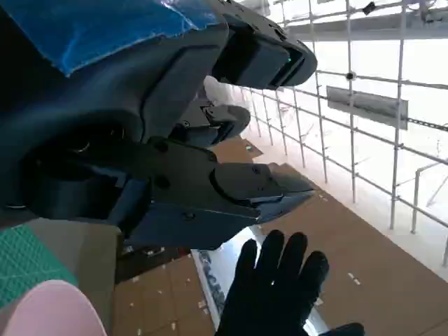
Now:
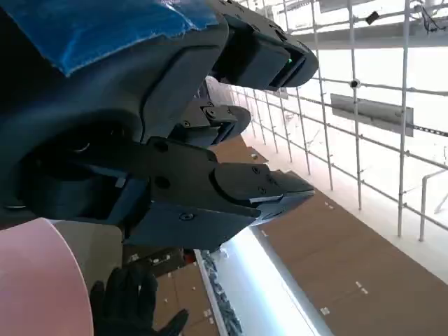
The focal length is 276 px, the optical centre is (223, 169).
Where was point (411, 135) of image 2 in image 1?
[405, 128]
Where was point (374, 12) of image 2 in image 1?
[371, 3]
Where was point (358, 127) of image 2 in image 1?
[353, 119]
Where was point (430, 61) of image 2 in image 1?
[426, 54]
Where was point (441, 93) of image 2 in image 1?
[435, 86]
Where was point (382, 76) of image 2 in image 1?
[378, 68]
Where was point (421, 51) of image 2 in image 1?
[418, 43]
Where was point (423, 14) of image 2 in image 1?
[420, 5]
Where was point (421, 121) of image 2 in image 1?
[416, 115]
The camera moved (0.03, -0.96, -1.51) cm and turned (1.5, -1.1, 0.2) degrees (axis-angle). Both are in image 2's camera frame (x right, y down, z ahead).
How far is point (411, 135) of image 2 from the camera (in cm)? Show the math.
In image 1: (405, 128)
Lens distortion: small
Without the rotation = (405, 128) rotated by (-1.5, 1.1, -0.2) degrees = (412, 134)
Shift in x = 412 − 411 = 1 px, too small to triangulate
Depth ≈ 266.0 cm
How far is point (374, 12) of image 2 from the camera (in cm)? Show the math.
In image 1: (371, 3)
Lens distortion: small
Without the rotation = (371, 3) rotated by (-1.5, 1.1, -0.2) degrees = (375, 11)
Shift in x = 375 − 374 = 1 px, too small to triangulate
Depth ≈ 253.6 cm
